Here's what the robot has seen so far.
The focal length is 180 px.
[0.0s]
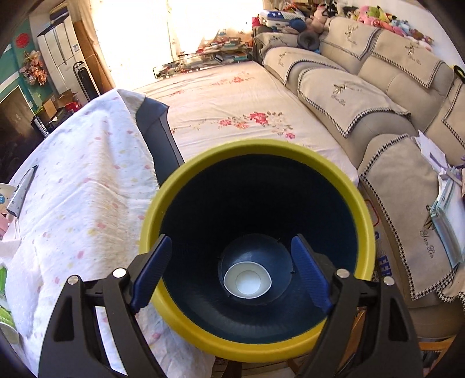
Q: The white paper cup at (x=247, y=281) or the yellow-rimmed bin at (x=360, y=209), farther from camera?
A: The white paper cup.
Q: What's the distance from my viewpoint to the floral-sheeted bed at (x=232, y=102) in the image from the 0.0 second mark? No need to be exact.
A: 1.2 metres.
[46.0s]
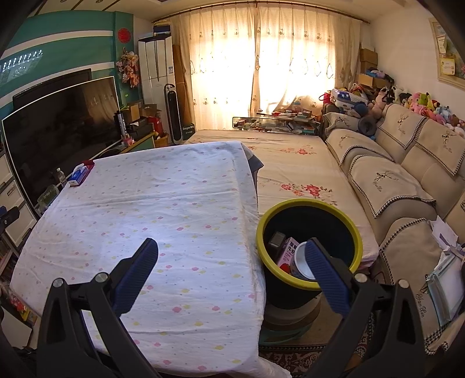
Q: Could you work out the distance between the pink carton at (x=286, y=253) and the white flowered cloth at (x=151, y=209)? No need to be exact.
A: 0.3 metres.
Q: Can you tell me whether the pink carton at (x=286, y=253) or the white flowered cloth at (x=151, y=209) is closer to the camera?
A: The white flowered cloth.
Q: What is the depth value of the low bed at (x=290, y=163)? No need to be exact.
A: 1.6 metres.
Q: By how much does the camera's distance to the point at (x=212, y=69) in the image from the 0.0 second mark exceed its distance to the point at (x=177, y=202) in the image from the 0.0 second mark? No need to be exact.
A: 1.5 metres.
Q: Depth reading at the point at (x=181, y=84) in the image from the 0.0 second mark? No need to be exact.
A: 1.5 metres.
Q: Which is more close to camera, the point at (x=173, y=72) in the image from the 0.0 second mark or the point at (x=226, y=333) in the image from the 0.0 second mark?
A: The point at (x=226, y=333) in the image from the 0.0 second mark.
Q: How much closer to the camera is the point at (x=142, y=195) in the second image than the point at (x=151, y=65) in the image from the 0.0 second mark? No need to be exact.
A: 1.5 metres.
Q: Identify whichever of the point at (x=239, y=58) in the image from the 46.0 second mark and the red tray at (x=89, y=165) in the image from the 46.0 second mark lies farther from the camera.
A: The point at (x=239, y=58) in the image from the 46.0 second mark.
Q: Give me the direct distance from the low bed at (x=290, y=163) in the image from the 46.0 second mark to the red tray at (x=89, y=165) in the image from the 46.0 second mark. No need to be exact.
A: 1.5 metres.
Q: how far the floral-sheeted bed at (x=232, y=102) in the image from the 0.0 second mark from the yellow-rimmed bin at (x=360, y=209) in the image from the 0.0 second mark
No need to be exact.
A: 1.2 metres.
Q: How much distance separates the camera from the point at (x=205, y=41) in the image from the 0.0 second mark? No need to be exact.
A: 1.8 metres.
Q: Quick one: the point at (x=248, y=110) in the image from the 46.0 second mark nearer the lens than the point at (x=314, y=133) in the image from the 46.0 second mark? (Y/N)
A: N.
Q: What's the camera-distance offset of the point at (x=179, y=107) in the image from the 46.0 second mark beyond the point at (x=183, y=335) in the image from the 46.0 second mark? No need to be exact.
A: 2.2 metres.
